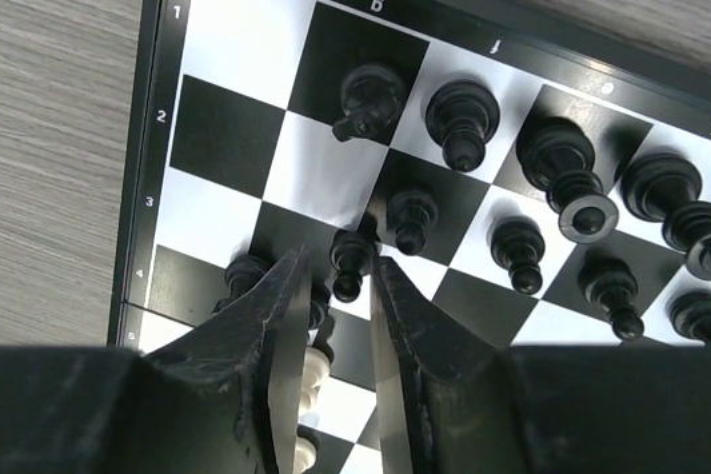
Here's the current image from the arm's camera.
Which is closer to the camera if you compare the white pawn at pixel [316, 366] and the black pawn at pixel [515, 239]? the black pawn
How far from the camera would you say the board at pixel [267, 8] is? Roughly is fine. 14 cm
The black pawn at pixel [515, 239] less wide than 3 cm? yes
